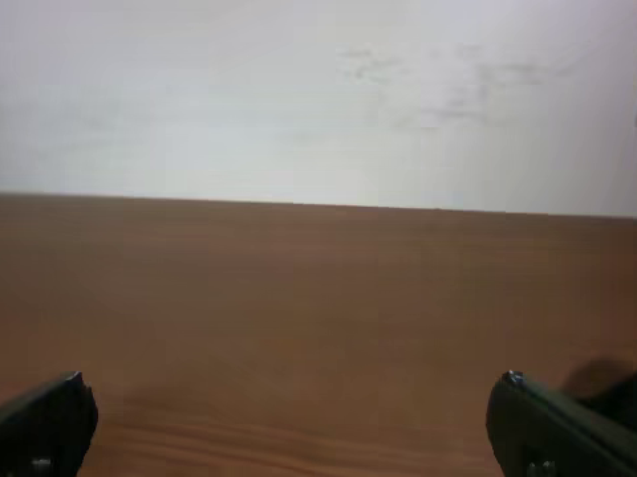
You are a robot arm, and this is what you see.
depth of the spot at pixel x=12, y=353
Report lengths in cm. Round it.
35 centimeters

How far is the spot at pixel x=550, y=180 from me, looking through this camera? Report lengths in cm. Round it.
59 centimeters

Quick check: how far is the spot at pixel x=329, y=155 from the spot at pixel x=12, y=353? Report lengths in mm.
432 millimeters

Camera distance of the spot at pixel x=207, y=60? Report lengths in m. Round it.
0.55 meters

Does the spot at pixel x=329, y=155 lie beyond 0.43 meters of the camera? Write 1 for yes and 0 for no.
1

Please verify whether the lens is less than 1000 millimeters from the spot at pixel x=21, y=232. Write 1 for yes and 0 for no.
1

